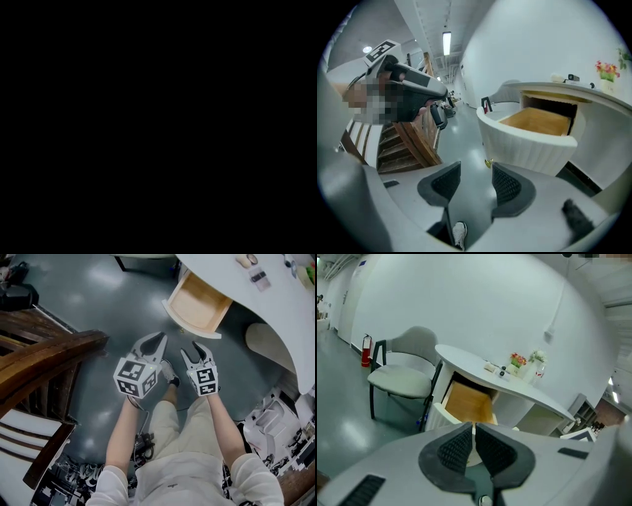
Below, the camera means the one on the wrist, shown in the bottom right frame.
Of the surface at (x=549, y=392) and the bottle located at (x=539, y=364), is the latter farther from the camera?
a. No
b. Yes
a. No
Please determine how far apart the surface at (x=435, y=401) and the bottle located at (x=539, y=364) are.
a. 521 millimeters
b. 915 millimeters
b. 915 millimeters
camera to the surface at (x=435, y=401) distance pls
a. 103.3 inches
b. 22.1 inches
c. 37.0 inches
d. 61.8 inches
b. 22.1 inches
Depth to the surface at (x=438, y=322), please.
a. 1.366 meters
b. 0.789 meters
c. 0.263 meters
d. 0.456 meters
b. 0.789 meters
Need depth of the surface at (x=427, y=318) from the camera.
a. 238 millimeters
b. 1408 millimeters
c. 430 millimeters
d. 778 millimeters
d. 778 millimeters
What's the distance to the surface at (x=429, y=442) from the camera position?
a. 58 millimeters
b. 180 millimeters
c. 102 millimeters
a. 58 millimeters
